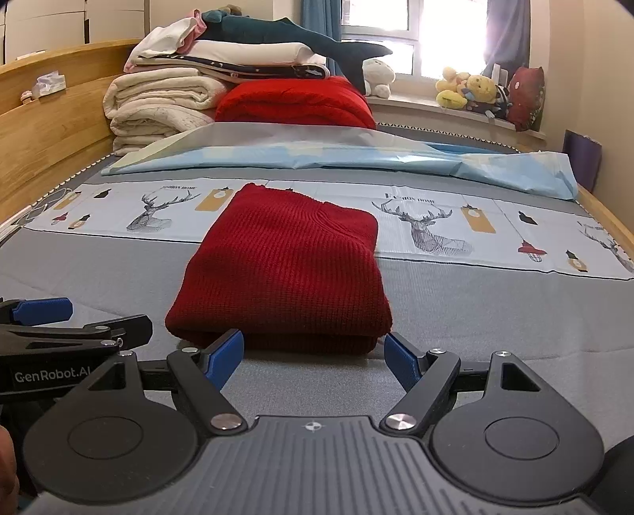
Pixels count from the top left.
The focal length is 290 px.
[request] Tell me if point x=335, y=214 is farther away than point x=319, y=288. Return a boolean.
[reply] True
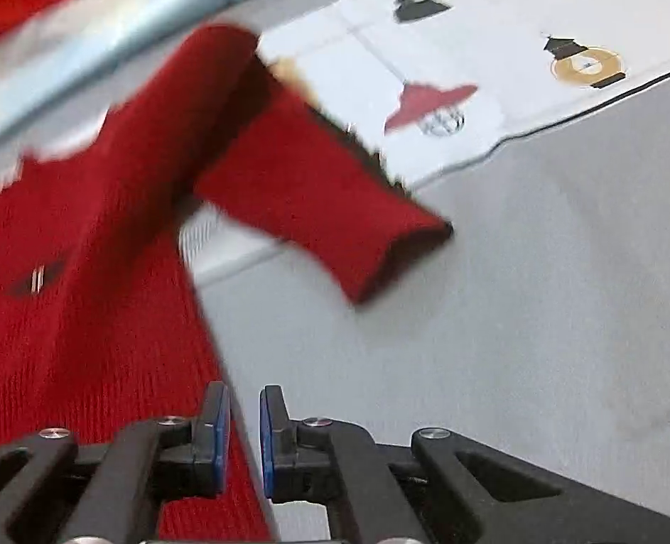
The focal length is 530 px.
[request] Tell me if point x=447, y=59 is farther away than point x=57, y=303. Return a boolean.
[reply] True
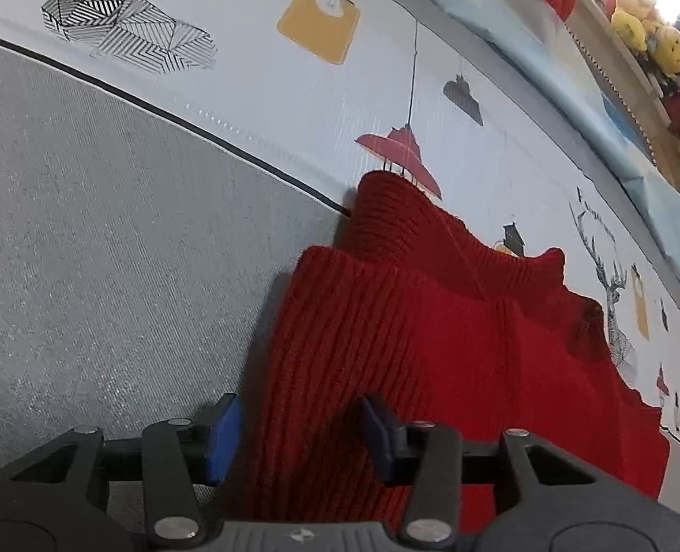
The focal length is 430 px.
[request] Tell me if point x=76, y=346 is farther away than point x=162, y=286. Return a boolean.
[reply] False
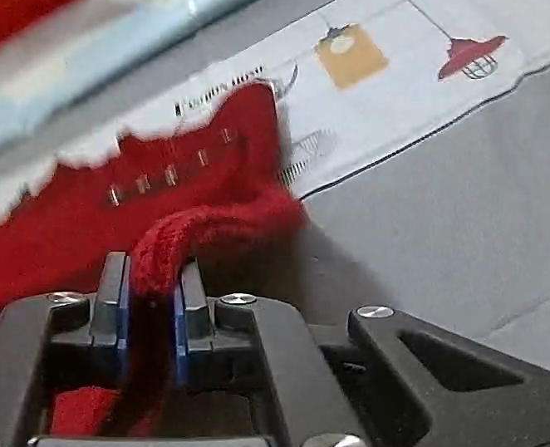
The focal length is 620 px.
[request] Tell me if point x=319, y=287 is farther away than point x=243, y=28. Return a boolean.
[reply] False
